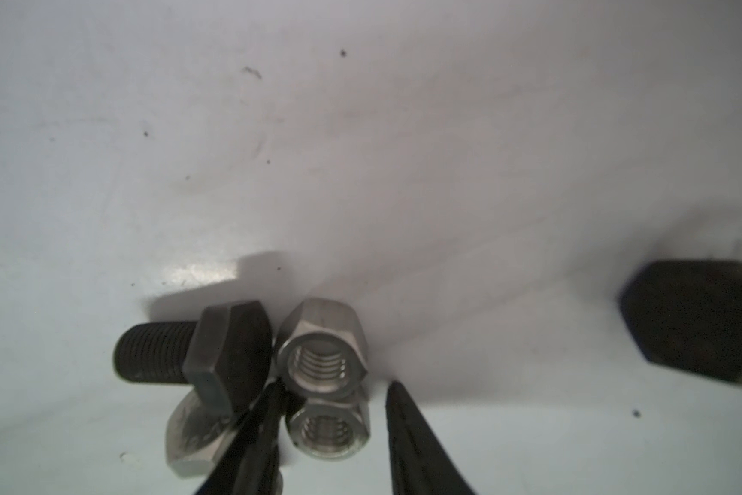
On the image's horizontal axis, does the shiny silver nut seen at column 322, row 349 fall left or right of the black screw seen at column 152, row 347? right
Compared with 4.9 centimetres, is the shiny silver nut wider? no
